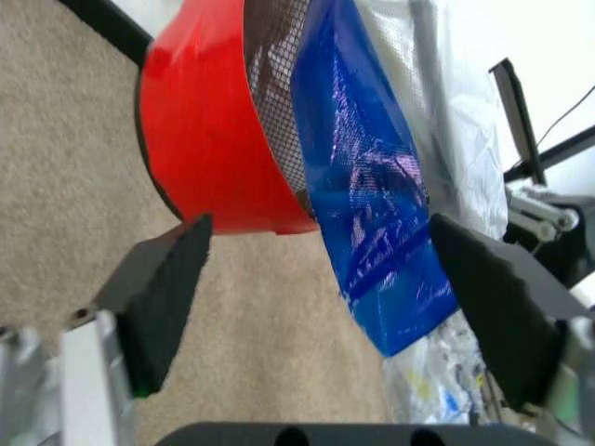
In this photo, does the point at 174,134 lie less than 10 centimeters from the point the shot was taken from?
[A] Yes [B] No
[B] No
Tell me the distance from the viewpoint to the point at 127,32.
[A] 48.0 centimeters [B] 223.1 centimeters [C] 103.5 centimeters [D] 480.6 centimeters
[A] 48.0 centimeters
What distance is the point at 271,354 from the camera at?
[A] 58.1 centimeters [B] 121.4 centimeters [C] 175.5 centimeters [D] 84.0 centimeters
[A] 58.1 centimeters
